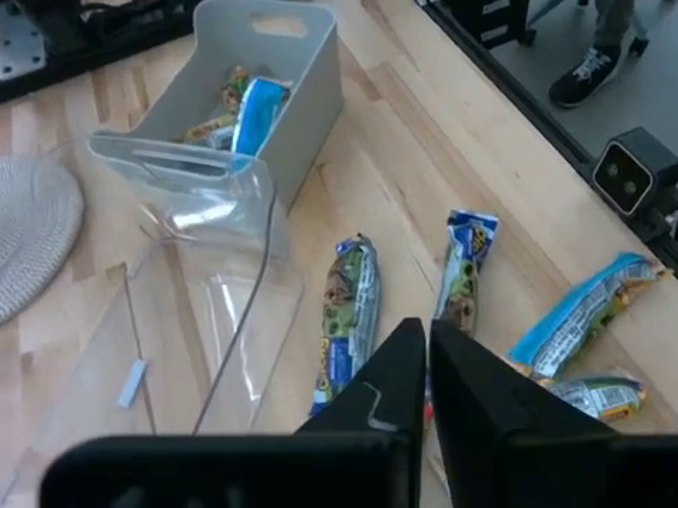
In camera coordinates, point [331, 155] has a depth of 40.9 cm.
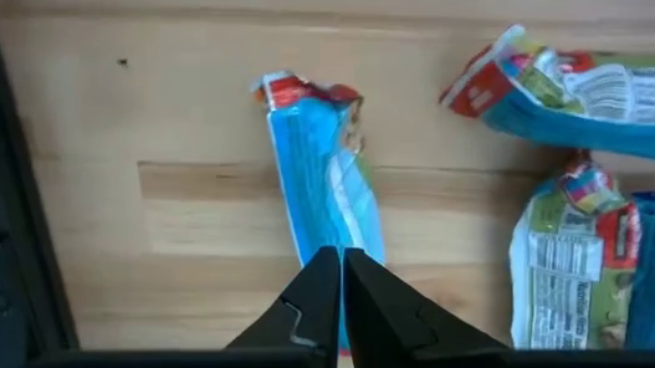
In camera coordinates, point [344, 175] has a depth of 14.9 cm.
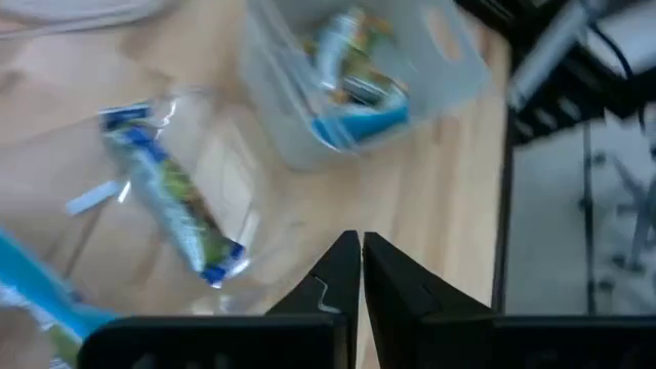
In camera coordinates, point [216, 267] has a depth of 22.3 cm.
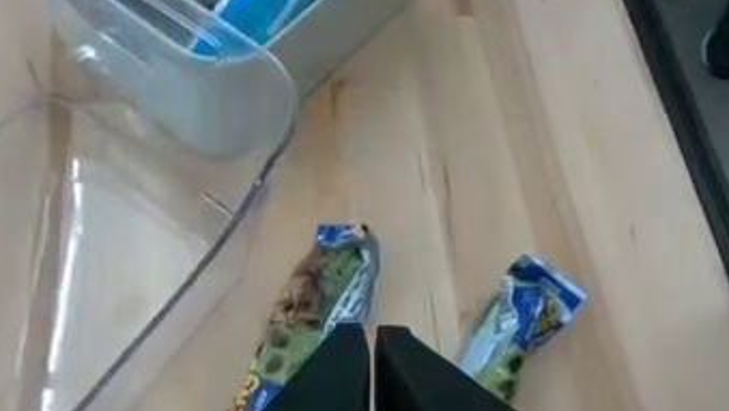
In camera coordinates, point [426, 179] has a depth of 35.2 cm.
